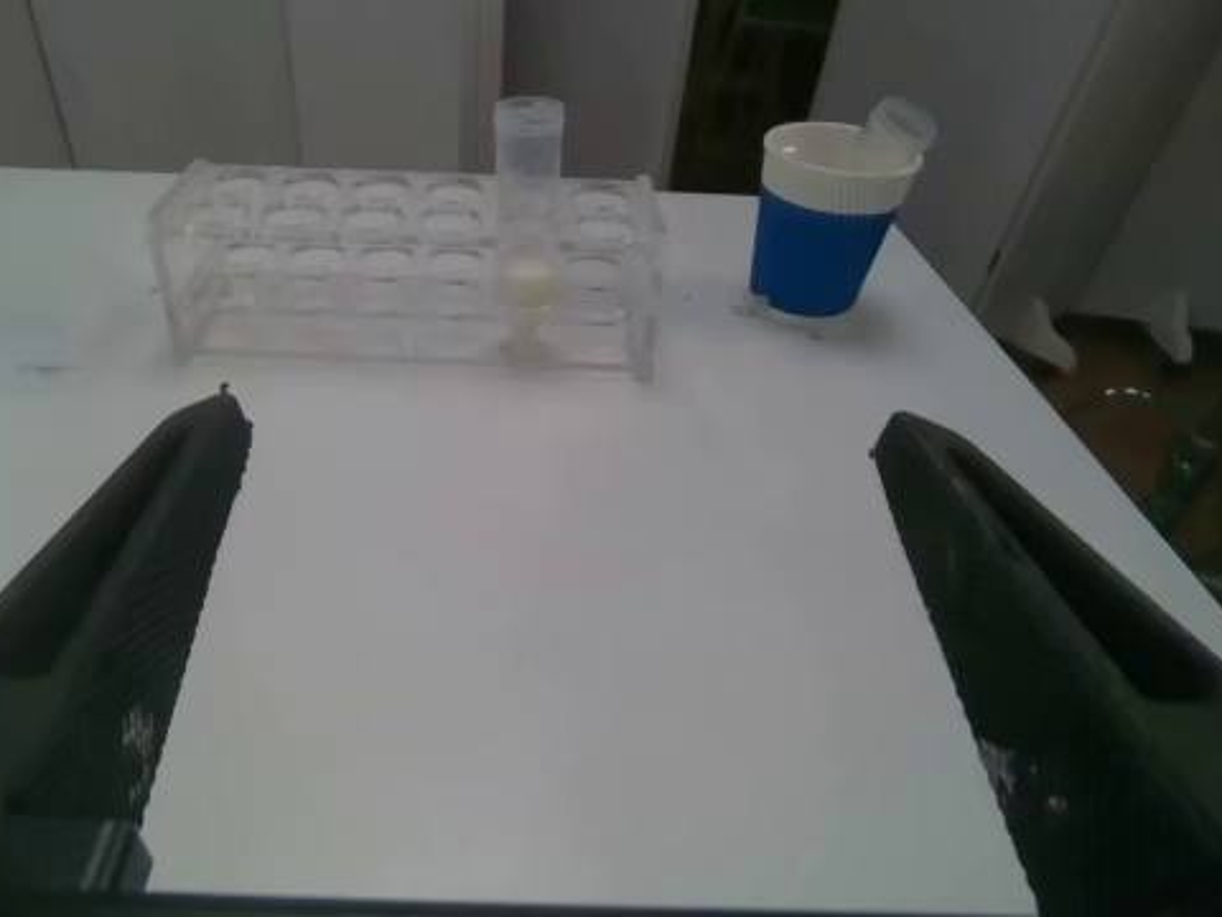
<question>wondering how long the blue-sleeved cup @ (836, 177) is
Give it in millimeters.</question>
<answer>103 millimeters</answer>
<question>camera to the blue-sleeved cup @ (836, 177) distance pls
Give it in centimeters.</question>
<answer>39.5 centimeters</answer>
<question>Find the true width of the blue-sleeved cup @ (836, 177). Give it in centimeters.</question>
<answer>6.3 centimeters</answer>
